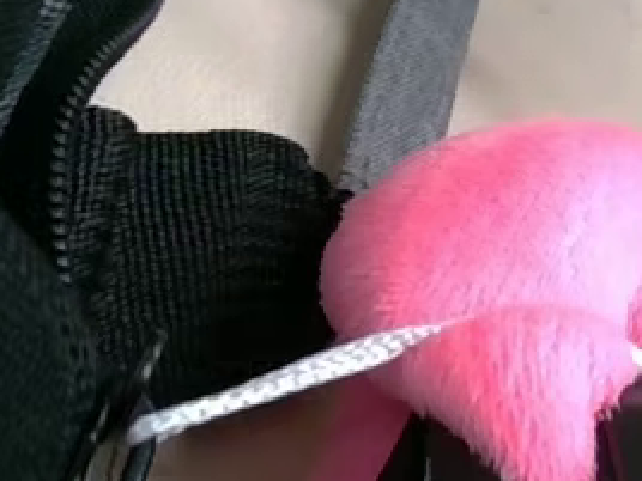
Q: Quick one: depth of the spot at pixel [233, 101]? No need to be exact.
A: 14 centimetres
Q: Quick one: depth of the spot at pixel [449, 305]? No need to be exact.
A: 8 centimetres
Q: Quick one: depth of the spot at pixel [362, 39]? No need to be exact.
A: 16 centimetres
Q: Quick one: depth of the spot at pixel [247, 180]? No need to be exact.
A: 12 centimetres
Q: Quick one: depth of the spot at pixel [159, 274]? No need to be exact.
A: 10 centimetres
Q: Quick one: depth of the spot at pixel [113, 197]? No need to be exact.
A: 11 centimetres
